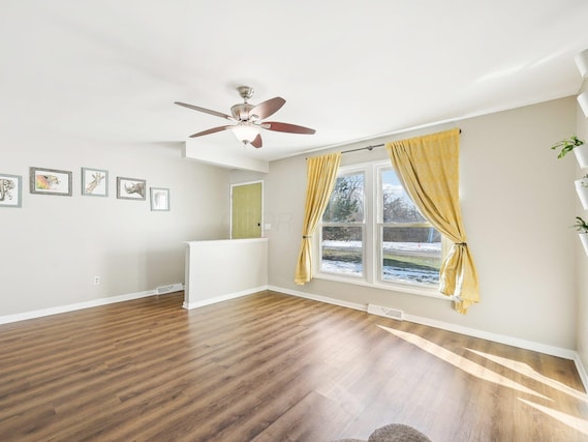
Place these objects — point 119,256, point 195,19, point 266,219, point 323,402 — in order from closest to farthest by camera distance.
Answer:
1. point 195,19
2. point 323,402
3. point 119,256
4. point 266,219

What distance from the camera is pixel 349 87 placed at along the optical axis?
2.50 metres

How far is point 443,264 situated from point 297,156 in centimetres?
294

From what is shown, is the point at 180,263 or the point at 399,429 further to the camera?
the point at 180,263

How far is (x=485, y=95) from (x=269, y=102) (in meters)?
2.19

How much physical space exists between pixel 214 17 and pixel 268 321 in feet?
10.7

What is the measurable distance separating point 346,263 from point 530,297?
2219mm

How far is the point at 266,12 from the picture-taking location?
1608mm

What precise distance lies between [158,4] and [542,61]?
2824 mm

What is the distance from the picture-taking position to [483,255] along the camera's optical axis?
3153mm

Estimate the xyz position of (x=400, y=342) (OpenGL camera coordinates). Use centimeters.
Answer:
(118, -135, -301)

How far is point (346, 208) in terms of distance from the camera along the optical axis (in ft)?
14.4

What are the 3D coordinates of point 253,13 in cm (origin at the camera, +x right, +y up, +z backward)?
(-25, 126, -161)

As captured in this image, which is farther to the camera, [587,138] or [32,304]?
[32,304]

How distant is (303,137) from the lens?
3.89 m

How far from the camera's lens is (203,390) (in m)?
2.08

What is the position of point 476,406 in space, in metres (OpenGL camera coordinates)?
(1.33, -1.35, -1.99)

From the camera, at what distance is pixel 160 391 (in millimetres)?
2052

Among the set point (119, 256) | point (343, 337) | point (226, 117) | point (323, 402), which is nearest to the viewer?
point (323, 402)

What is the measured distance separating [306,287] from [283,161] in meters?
2.39

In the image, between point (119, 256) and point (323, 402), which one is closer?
point (323, 402)

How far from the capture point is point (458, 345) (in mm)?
2958

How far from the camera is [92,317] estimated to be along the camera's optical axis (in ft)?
12.0
